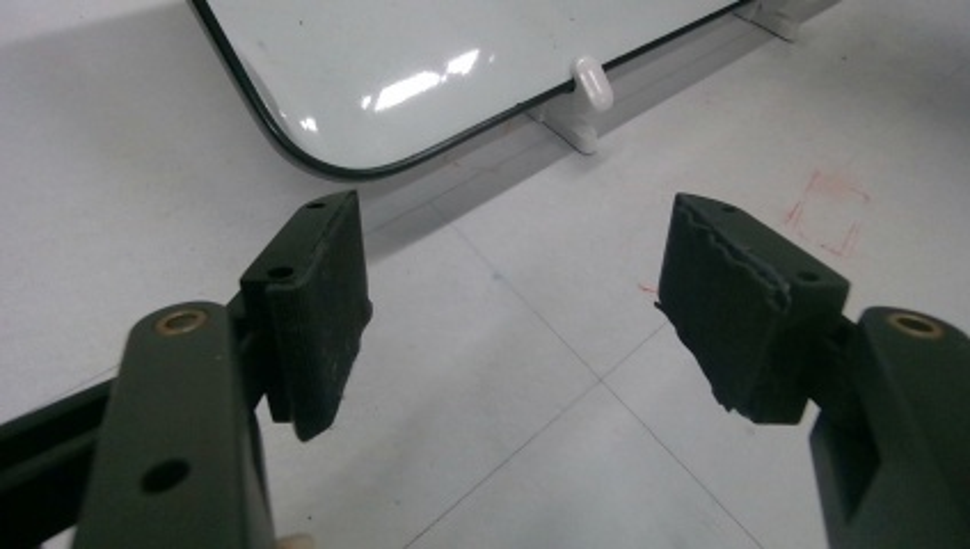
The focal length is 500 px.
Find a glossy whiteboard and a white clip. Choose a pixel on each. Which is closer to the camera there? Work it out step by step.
Glossy whiteboard: pixel (376, 78), depth ≈ 15.7 cm
White clip: pixel (568, 113), depth ≈ 20.6 cm
Depths: 15.7 < 20.6
Answer: glossy whiteboard
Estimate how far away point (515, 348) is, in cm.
16.1
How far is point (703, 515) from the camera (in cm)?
13.6
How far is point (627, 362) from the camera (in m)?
0.161
